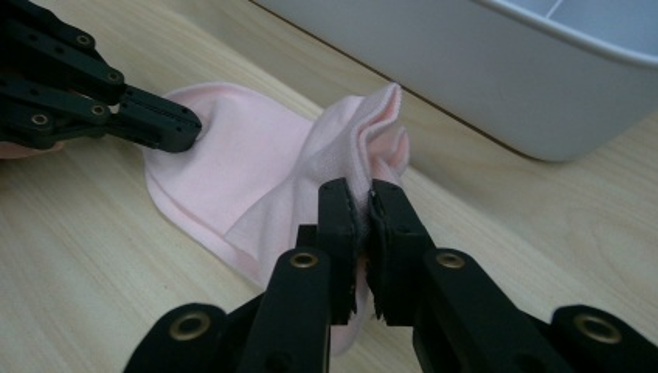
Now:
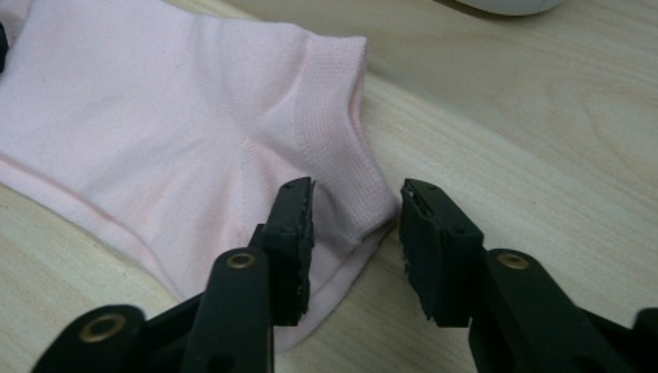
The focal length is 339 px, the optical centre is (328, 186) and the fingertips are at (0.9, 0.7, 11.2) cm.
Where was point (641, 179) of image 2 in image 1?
[632, 291]
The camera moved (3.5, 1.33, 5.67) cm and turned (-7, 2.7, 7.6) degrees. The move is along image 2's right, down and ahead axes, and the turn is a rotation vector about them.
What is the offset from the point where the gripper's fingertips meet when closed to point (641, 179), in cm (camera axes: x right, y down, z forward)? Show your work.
In image 1: (632, 291)
Lens distortion: small
Without the rotation = (632, 291) rotated by (7, -2.7, -7.6) degrees = (606, 207)
Parallax in x = 606 - 641 = -35 px
Pixels from centre = 606 - 328 = 278 px
Depth = (focal length * move right - pixels from centre * move ahead) / parallax = (339 * 3.5 - 278 * 5.67) / (-35) = (1186.5 - 1576.26) / (-35) = -389.76 / (-35) = 11.1 cm
Right of the camera ≈ 10.4 cm
Down from the camera ≈ -0.2 cm
From the fingertips = (right, down, depth) - fingertips = (10.4, -0.2, 11.1) - (0.9, 0.7, 11.2) = (9.5, -0.9, -0.1) cm
Between the fingers? no
